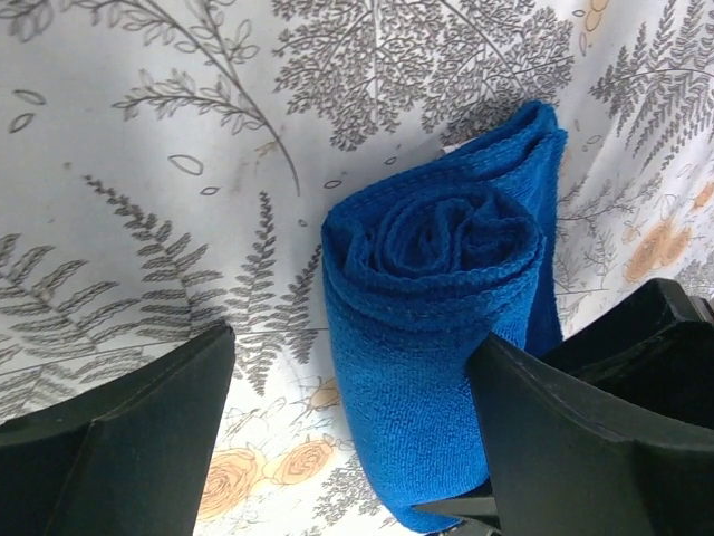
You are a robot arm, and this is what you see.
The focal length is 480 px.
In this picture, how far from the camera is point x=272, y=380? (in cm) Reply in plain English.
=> From where the picture was taken, point x=272, y=380 is about 17.2 centimetres away.
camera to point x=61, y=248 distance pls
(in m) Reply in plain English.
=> The depth of point x=61, y=248 is 0.110 metres.
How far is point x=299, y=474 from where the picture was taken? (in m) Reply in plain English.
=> Point x=299, y=474 is at a depth of 0.212 metres.
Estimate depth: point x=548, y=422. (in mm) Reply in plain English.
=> Point x=548, y=422 lies at roughly 86 millimetres from the camera.
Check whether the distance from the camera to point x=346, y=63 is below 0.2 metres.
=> yes
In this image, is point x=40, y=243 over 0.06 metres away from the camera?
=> yes
